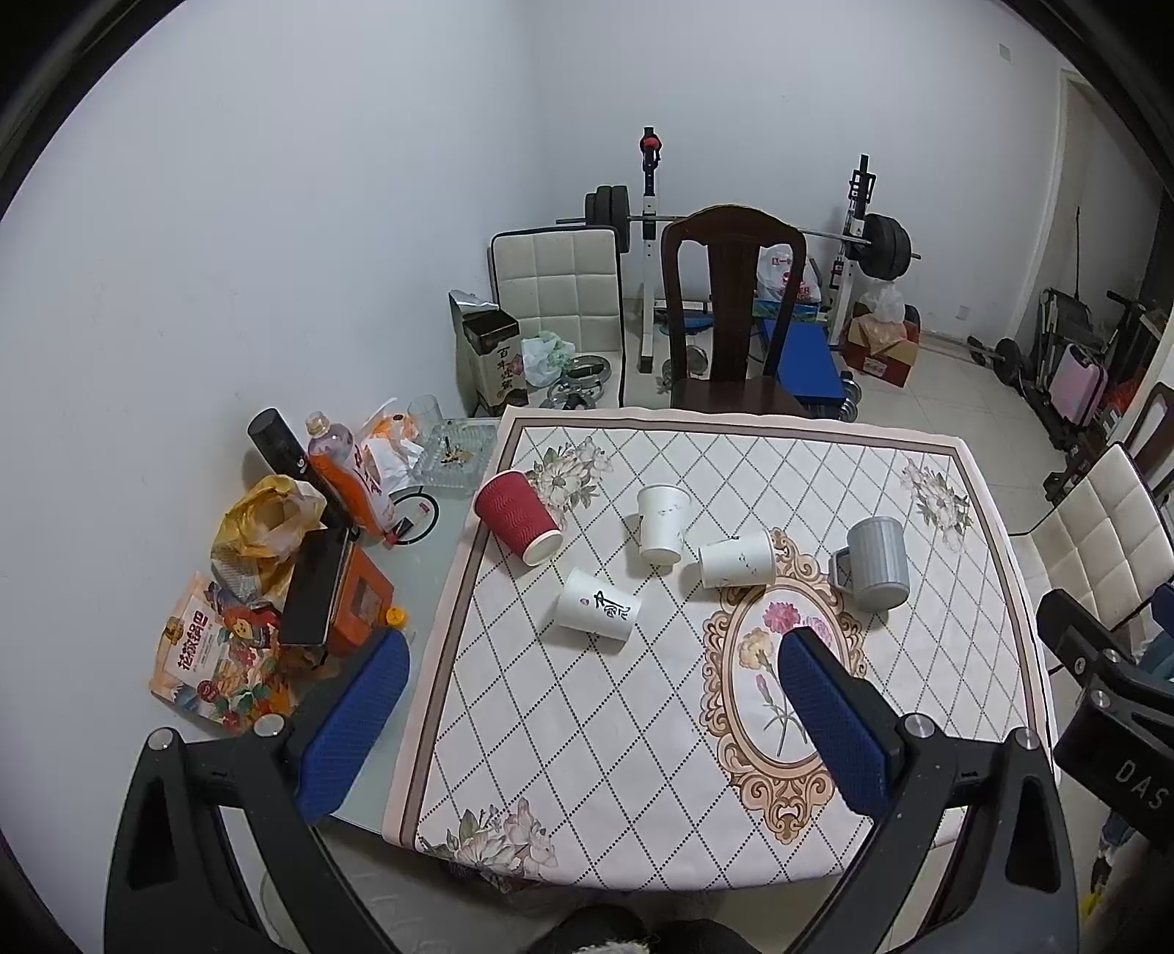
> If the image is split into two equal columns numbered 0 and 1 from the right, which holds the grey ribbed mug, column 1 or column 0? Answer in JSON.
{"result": "column 0"}
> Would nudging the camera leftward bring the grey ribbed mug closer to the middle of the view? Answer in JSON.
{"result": "no"}
